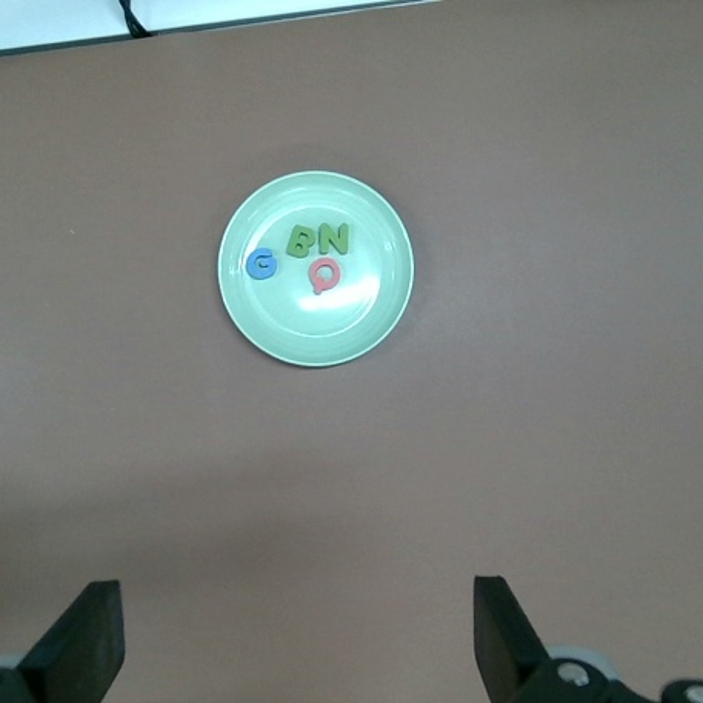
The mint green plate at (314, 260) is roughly 0.197 metres across.
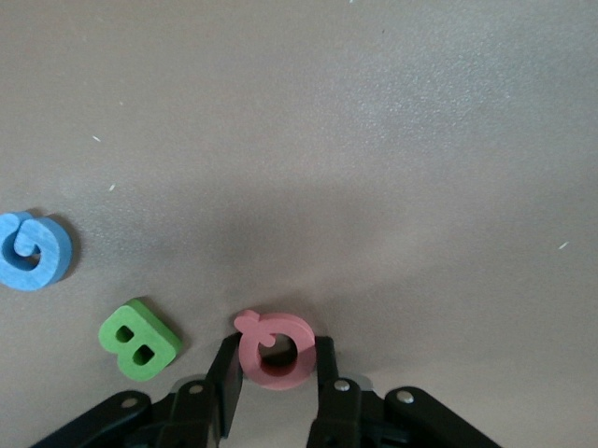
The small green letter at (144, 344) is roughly 0.031 metres across.
